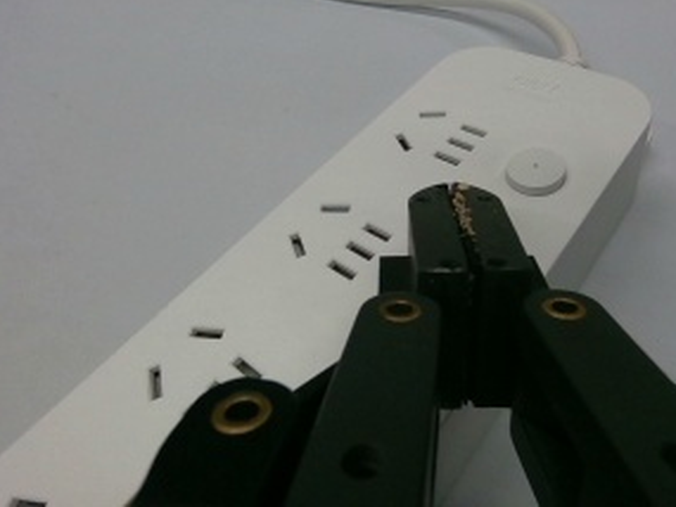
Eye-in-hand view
how wide the round white button is?
(A) 0.014 meters
(B) 0.027 meters
A
